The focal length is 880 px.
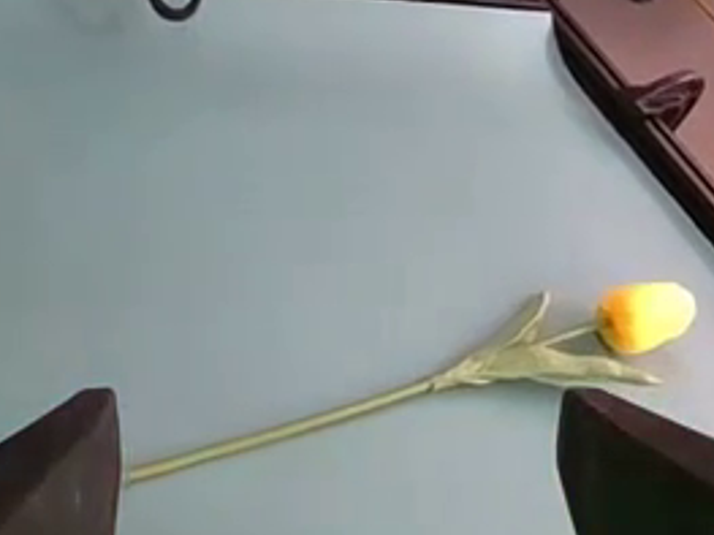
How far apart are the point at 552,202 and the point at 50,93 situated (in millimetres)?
289

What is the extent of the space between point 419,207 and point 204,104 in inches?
5.03

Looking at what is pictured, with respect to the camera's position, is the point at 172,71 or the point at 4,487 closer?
the point at 4,487

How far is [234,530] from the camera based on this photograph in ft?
1.039

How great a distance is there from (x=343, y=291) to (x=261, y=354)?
0.060 m

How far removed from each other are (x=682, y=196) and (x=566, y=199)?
0.321 feet

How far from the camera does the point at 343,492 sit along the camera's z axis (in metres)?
0.345

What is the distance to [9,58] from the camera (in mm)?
432

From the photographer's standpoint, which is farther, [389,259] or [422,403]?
[389,259]

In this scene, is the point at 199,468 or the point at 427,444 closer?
the point at 199,468

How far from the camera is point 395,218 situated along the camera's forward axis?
0.466 m

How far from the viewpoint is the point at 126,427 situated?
0.326 meters

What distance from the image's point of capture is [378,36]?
1.909ft

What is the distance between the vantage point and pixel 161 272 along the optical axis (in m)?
0.382

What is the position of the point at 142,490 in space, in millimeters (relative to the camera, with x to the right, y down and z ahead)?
(-78, 80, 313)

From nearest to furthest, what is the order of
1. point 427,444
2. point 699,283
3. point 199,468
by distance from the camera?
1. point 199,468
2. point 427,444
3. point 699,283

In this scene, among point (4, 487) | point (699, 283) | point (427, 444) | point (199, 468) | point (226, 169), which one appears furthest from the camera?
point (699, 283)

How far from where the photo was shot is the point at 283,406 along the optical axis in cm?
36.2

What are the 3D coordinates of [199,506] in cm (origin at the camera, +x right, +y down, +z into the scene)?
(-5.8, 8.7, 31.7)

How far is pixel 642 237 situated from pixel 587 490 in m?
0.465

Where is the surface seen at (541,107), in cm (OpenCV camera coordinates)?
(12.1, -10.6, 60.1)

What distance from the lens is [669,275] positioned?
52.7cm

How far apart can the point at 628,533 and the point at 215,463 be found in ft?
0.845
